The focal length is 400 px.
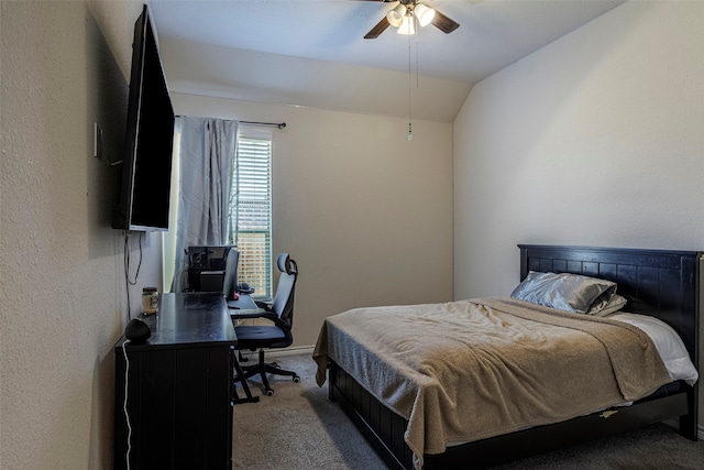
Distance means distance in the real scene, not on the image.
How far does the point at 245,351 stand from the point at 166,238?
136cm

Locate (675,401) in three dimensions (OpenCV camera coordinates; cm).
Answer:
(198, 101, 242)

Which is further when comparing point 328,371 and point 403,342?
point 328,371

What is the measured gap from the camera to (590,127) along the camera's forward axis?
3199 millimetres

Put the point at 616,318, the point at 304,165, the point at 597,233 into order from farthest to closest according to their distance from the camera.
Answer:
the point at 304,165 → the point at 597,233 → the point at 616,318

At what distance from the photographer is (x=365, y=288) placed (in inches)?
178

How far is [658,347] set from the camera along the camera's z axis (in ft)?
7.71

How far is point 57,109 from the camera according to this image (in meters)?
1.03

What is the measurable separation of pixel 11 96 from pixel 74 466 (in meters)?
0.99

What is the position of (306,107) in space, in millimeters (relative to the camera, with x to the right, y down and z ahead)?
(-492, -1376, 4281)

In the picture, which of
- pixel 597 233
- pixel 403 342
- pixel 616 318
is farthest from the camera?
pixel 597 233

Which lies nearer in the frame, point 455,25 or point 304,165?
point 455,25

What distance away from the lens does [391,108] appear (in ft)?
14.9

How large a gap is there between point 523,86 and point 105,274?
384 cm

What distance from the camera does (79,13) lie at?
1211mm

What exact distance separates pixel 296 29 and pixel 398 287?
9.49 feet

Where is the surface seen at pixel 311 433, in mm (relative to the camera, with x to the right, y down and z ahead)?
(-254, 1251, 2508)

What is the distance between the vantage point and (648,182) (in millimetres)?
2775

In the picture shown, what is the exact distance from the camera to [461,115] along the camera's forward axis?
474cm

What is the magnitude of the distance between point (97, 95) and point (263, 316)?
1.95 meters

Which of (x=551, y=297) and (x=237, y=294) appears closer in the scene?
(x=551, y=297)

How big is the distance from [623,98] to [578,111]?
37 centimetres

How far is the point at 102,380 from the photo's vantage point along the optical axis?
1.43 meters
